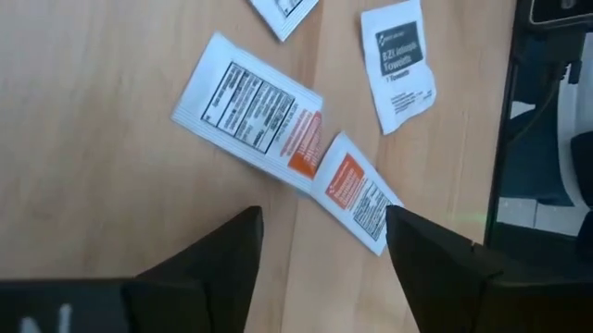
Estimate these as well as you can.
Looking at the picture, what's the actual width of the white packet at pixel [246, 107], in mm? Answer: 35
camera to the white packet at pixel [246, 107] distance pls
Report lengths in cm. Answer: 10.3
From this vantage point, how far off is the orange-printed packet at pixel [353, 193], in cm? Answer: 13.8
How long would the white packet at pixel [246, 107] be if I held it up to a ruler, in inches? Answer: 2.1
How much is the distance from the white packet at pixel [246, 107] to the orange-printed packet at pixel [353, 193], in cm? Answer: 6.5
